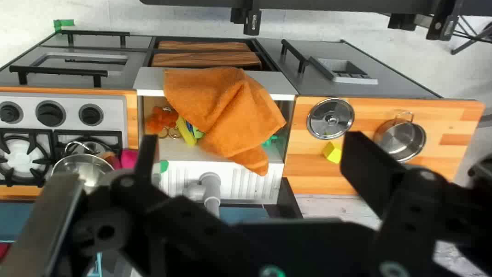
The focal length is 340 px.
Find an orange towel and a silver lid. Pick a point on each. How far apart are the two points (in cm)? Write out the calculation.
Orange towel: pixel (215, 96), depth: about 69.6 cm
Silver lid: pixel (330, 118), depth: about 73.0 cm
Difference across the image: about 25.4 cm
Depth difference = 73.0 - 69.6 = 3.4 cm
Distance = sqrt(difference across the image^2 + depth difference^2) = sqrt(25.4^2 + 3.4^2) = 25.6 cm
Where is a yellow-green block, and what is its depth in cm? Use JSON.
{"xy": [332, 150], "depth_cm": 75.0}
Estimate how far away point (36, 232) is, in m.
0.086
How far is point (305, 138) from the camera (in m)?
0.752
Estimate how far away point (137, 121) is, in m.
0.719
